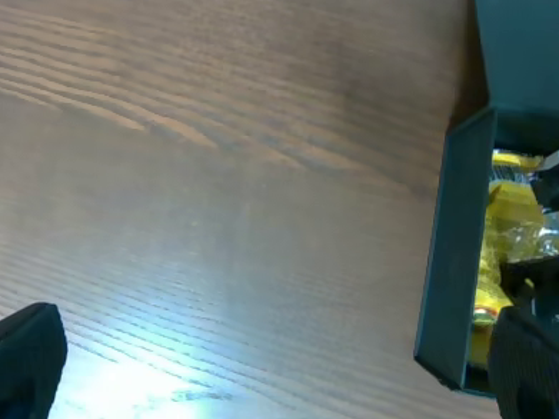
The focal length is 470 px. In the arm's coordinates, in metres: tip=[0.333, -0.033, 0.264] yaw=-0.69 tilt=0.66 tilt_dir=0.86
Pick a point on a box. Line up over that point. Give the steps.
Box: pixel (449, 250)
Going straight down, the gripper lands at: (264, 277)
Offset right in the image ≈ 0.132 m
Offset up in the image ≈ 0.021 m
Image right, in the arm's axes = (cos(yaw), sin(yaw)) = (cos(-0.69), sin(-0.69)) = (0.771, -0.637)
Image up, in the arm's axes = (-sin(yaw), cos(yaw)) = (0.637, 0.771)
Move = offset right × image right + offset up × image up = 0.132 × (0.771, -0.637) + 0.021 × (0.637, 0.771) = (0.115, -0.068) m
Target = tip + move = (0.333, -0.033) + (0.115, -0.068) = (0.448, -0.101) m
Distance to move = √(0.115² + (-0.068)²) = 0.134 m
Lined up before moving (within 0.02 m)? 0.134 ≥ 0.02, so no
